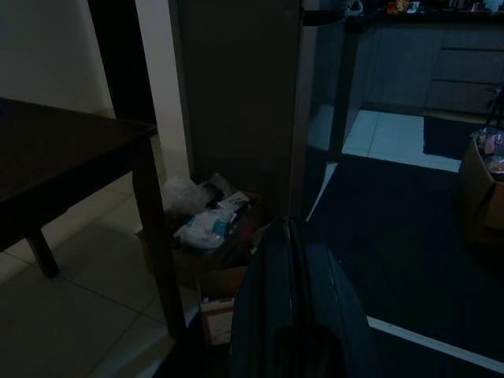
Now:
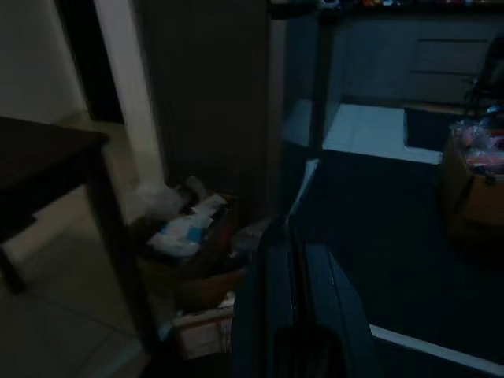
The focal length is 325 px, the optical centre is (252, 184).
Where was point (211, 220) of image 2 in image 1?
[235, 215]
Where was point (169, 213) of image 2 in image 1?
[195, 207]
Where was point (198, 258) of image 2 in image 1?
[222, 251]
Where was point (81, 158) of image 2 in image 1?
[132, 147]
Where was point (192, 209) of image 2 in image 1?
[218, 203]
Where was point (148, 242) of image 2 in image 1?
[175, 234]
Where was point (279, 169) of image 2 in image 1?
[302, 169]
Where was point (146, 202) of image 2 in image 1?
[173, 196]
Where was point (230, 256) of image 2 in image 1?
[251, 251]
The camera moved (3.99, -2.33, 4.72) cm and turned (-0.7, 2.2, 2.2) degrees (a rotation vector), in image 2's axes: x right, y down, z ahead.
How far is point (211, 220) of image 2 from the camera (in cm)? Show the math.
Same point in image 1: (235, 215)
Lens distortion: small
With the camera's turn undone = (235, 215) rotated by (0.7, -2.2, -2.2) degrees = (224, 212)
Disparity in x = 224 − 211 = 13 px
Pixels from centre = 224 − 252 = -28 px
Depth = (focal length × move right − pixels from centre × move ahead) / disparity = (325 × 3.99 − (-28) × 4.72) / 13 = (1296.75 − (-132.16)) / 13 = 1428.91 / 13 = 109.9 cm
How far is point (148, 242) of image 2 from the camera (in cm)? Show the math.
Same point in image 1: (175, 234)
Lens distortion: small
With the camera's turn undone = (175, 234) rotated by (0.7, -2.2, -2.2) degrees = (164, 234)
Disparity in x = 164 − 148 = 16 px
Pixels from centre = 164 − 252 = -88 px
Depth = (focal length × move right − pixels from centre × move ahead) / disparity = (325 × 3.99 − (-88) × 4.72) / 16 = (1296.75 − (-415.36)) / 16 = 1712.11 / 16 = 107.0 cm
